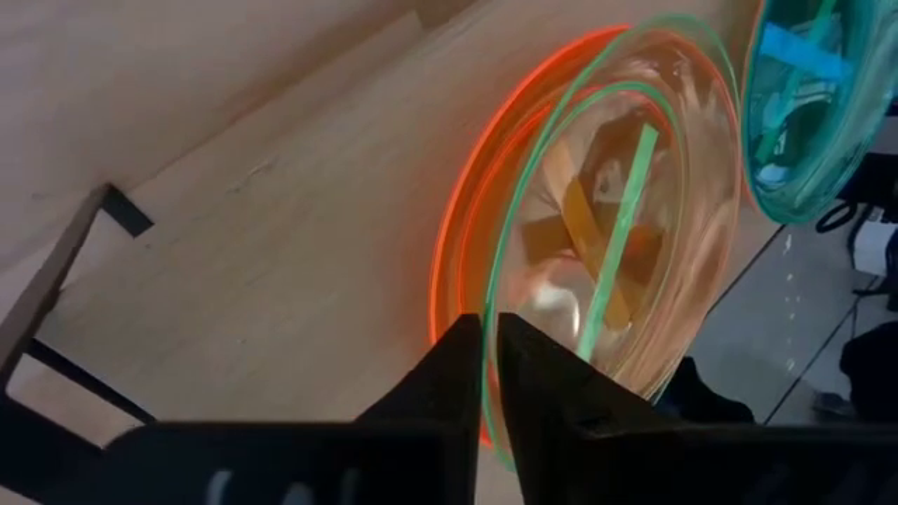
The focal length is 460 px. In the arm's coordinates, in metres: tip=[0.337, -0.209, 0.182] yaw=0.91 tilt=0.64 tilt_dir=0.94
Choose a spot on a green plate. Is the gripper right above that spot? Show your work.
Green plate: at (616, 211)
Going straight down, the gripper lands at: (419, 291)
Offset right in the image ≈ 0.080 m
Offset up in the image ≈ 0.015 m
Image right, in the arm's axes = (cos(yaw), sin(yaw)) = (cos(0.91), sin(0.91)) = (0.614, 0.790)
Image up, in the arm's axes = (-sin(yaw), cos(yaw)) = (-0.790, 0.614)
Move = offset right * image right + offset up * image up = 0.080 * (0.614, 0.790) + 0.015 * (-0.790, 0.614) = (0.037, 0.072) m
Target = tip + move = (0.337, -0.209) + (0.037, 0.072) = (0.374, -0.137) m
Distance to move = sqrt(0.037^2 + 0.072^2) = 0.081 m
Lined up (within 0.02 m)? 0.081 >= 0.02, so no
